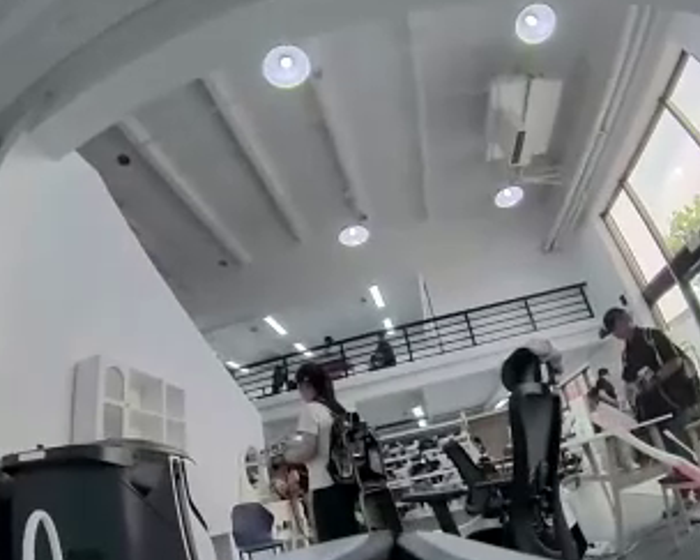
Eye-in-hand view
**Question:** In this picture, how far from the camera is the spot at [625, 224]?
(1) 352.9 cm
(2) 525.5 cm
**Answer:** 2

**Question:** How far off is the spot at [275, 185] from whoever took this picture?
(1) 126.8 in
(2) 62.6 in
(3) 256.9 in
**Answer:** 3

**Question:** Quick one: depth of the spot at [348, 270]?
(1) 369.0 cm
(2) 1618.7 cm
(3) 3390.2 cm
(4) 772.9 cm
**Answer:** 4

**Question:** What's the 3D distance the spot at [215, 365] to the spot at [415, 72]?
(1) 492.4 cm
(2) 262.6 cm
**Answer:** 1

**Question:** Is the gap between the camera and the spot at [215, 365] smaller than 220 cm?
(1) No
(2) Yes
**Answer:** 1

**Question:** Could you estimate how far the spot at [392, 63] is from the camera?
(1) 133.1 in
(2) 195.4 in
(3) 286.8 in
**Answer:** 2

